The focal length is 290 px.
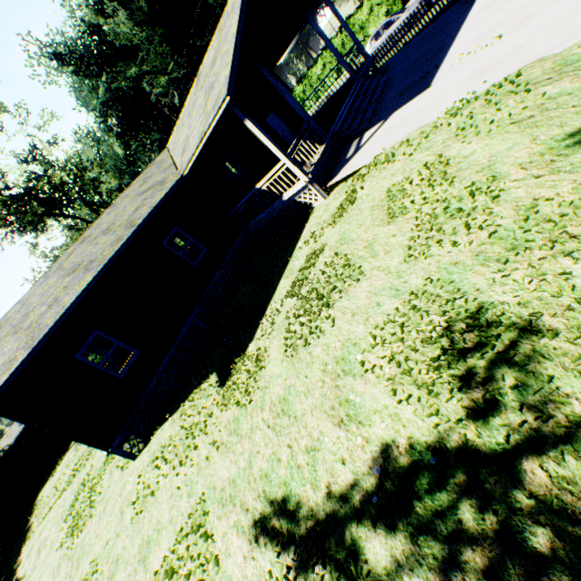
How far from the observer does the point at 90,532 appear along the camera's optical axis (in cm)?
937

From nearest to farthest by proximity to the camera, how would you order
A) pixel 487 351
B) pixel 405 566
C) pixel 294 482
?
pixel 405 566
pixel 487 351
pixel 294 482

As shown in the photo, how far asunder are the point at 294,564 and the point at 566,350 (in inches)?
149

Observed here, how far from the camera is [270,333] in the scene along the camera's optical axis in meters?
7.80

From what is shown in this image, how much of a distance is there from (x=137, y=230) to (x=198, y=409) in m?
6.44

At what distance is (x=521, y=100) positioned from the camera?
513cm

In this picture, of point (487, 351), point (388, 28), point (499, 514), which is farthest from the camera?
point (388, 28)

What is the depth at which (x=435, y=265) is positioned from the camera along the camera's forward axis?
4.45 m

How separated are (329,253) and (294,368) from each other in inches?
121

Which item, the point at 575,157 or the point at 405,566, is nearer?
the point at 405,566

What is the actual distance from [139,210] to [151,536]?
1036 centimetres

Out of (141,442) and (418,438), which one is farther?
(141,442)

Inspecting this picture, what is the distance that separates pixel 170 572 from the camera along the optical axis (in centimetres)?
484

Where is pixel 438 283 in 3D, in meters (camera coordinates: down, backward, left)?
(-0.10, -4.23, -2.15)

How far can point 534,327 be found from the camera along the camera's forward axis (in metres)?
3.04

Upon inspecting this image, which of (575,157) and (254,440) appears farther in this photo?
(254,440)

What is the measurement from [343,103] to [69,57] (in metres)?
57.2

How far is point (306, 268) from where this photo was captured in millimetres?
7707

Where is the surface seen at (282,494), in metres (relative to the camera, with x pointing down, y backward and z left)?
(2.91, -4.15, 0.11)

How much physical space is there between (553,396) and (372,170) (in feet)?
22.5

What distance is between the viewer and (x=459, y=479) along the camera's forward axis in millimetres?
2811

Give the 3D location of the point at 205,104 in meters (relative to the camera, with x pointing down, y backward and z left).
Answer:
(-6.68, -10.45, 3.05)

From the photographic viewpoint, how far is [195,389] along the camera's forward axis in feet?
30.0
